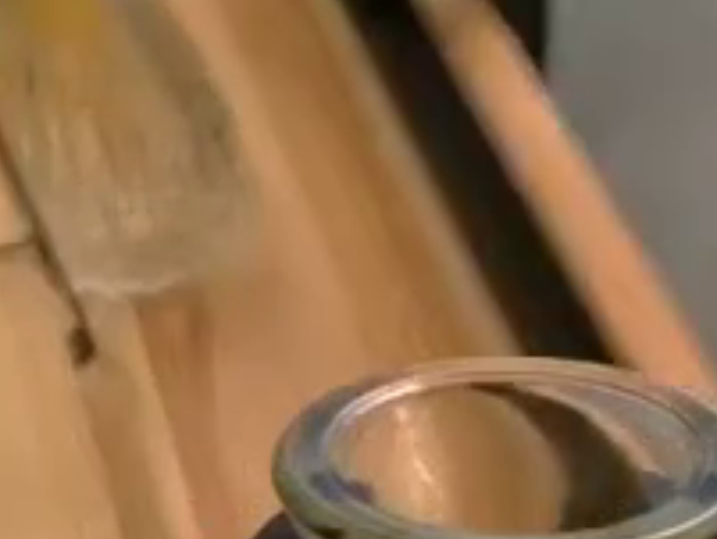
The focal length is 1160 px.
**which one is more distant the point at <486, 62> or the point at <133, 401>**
point at <486, 62>

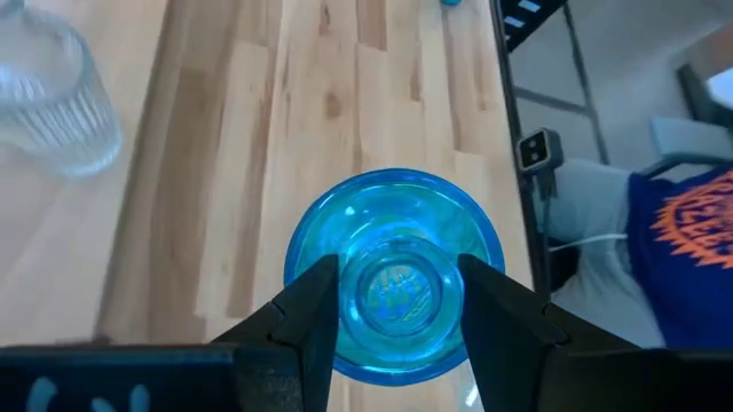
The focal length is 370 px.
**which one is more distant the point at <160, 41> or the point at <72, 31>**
point at <160, 41>

